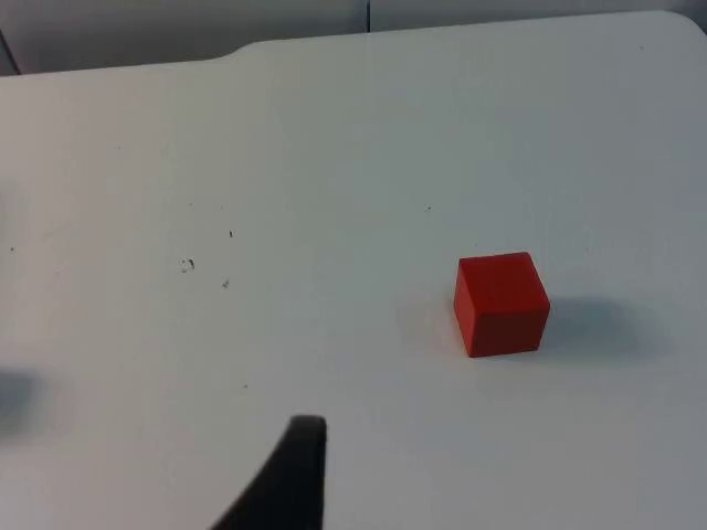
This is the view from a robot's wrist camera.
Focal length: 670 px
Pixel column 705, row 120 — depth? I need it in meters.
That's 0.630 meters.

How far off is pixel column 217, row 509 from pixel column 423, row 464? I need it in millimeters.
~126 millimeters

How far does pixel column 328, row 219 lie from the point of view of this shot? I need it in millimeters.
I'd estimate 560 millimeters.

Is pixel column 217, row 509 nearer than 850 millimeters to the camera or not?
Yes.

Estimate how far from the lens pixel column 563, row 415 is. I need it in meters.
About 0.433 meters from the camera.

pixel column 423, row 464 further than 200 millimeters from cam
Yes.

